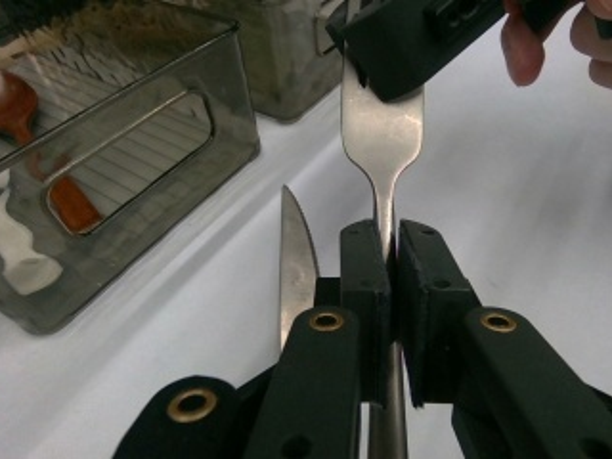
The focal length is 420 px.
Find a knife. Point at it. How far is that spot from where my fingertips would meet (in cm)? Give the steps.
Where the fingertips would meet: pixel (385, 257), depth ~ 11.4 cm
Knife: pixel (297, 253), depth ~ 20.4 cm
Ahead = object depth - fingertip depth = 20.4 - 11.4 = 9.0 cm
Right of the fingertips ~ -3.5 cm
Down from the fingertips ~ 0.4 cm
Distance = sqrt(ahead**2 + right**2 + down**2) = sqrt(9.0**2 + (-3.5)**2 + 0.4**2) = 9.7 cm
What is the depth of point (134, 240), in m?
0.194
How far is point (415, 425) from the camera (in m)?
0.155
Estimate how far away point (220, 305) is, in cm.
18.8
